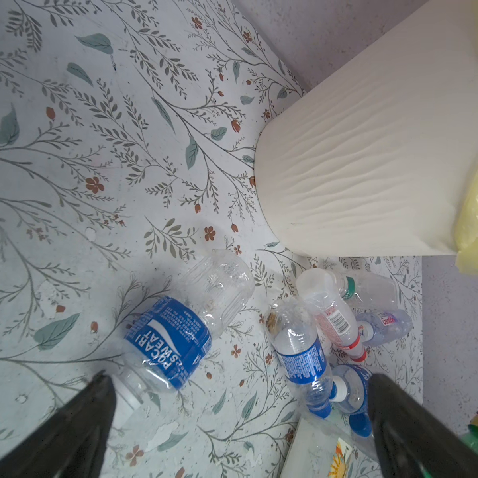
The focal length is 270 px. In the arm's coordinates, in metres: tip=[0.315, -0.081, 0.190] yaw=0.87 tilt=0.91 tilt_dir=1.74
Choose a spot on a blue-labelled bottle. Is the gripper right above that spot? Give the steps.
Blue-labelled bottle: pixel (167, 341)
Going straight down, the gripper lands at: (106, 332)
Error right in the image: about 0.030 m
Error up in the image: about -0.003 m
Image right, in the arm's axes = (cos(yaw), sin(yaw)) = (cos(0.87), sin(0.87)) = (0.645, 0.764)
Image up, in the arm's axes = (-sin(yaw), cos(yaw)) = (-0.764, 0.645)
Move = error right * image right + error up * image up = 0.030 * (0.645, 0.764) + (-0.003) * (-0.764, 0.645) = (0.022, 0.021) m
Target = tip + move = (0.315, -0.081) + (0.022, 0.021) = (0.337, -0.060) m
Length of the move = sqrt(0.022^2 + 0.021^2) = 0.030 m
Lined up (within 0.02 m)? 0.030 >= 0.02, so no
